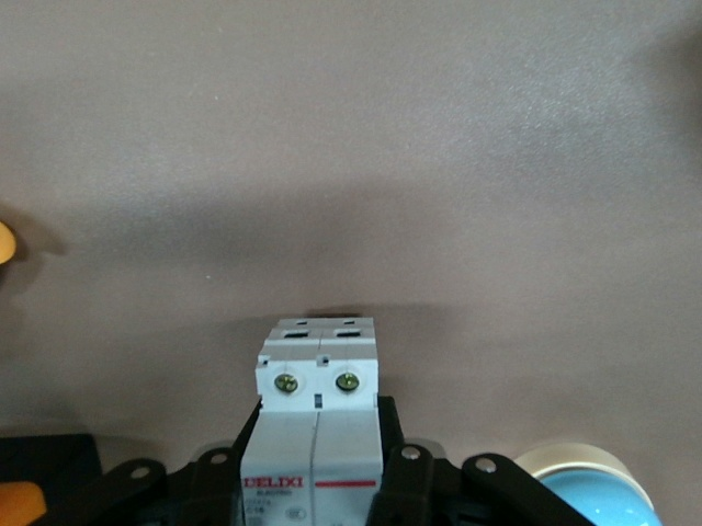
Give the depth of pixel (14, 347) relative to the camera. Answer in cm.
19.1 centimetres
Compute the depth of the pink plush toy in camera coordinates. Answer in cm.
pink plush toy not found
Work out how far the white-grey breaker at (317, 411) is from pixel (647, 184). Answer in cm.
14.5 centimetres
